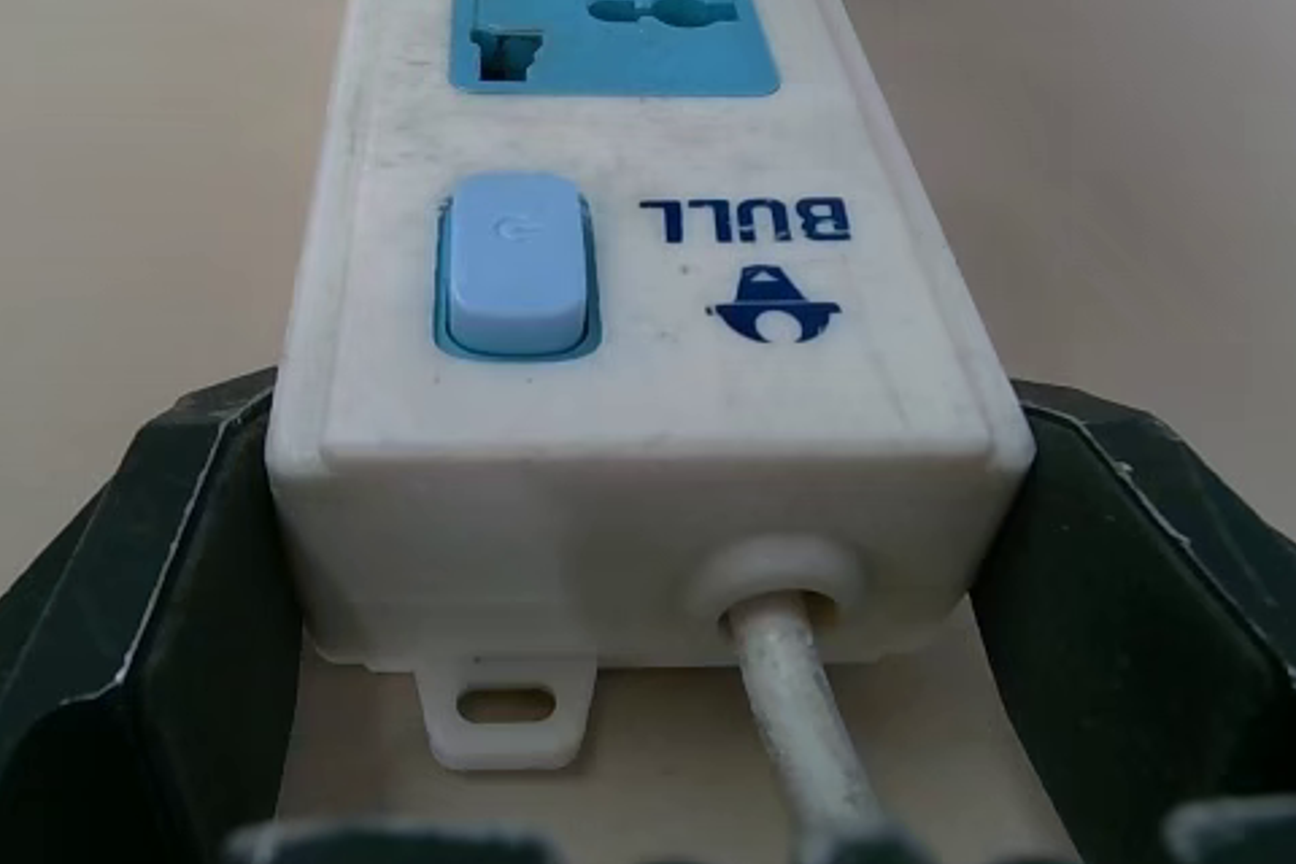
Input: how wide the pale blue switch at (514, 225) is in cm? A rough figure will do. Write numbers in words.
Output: one centimetre
